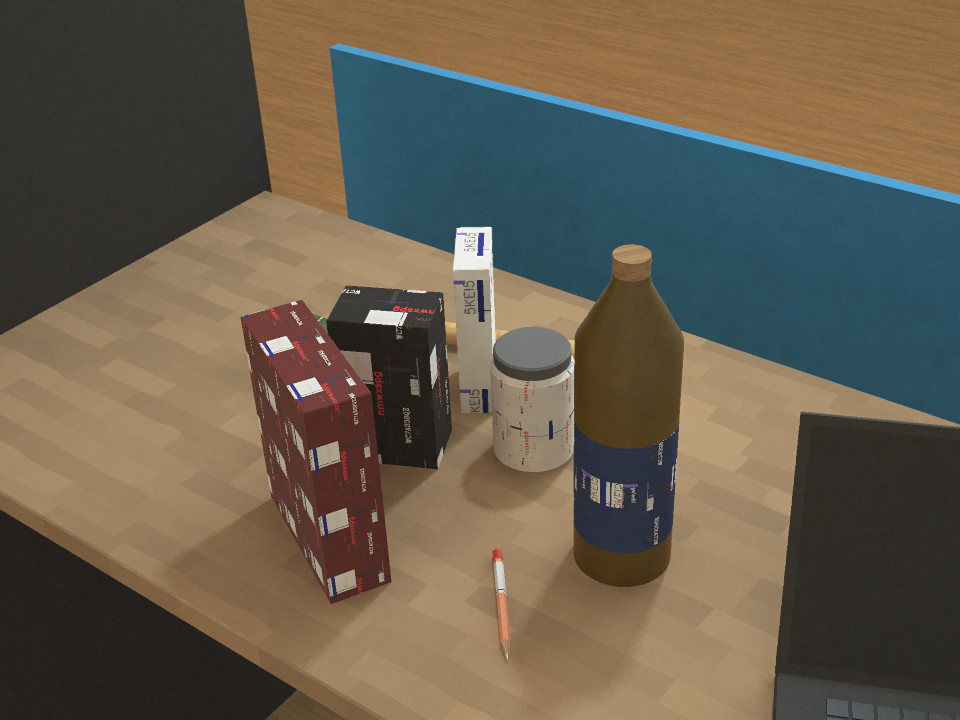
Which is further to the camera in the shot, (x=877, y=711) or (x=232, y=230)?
(x=232, y=230)

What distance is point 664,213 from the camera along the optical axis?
5.277 ft

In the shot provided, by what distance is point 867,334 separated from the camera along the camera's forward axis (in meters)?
1.51

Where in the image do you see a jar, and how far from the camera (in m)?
(532,399), 1.189 m

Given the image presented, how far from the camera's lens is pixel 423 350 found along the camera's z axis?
1.18 metres

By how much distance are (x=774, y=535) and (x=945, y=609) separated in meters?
0.20

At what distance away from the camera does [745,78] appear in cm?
450.0

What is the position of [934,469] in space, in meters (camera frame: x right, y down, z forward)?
(0.350, 0.084, 0.972)

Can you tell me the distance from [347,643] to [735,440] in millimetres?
453

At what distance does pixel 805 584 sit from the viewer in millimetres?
999

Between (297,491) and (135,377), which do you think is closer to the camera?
(297,491)

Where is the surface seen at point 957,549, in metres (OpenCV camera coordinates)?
(0.368, 0.146, 0.973)

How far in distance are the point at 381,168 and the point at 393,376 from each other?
75.0 centimetres

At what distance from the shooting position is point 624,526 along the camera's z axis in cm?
107.2

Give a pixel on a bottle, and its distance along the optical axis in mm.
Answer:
[626, 427], 1013 mm

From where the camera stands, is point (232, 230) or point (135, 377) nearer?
point (135, 377)

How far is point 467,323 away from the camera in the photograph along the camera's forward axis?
1268mm

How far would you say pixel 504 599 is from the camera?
1.09m

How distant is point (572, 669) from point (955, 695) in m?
0.30
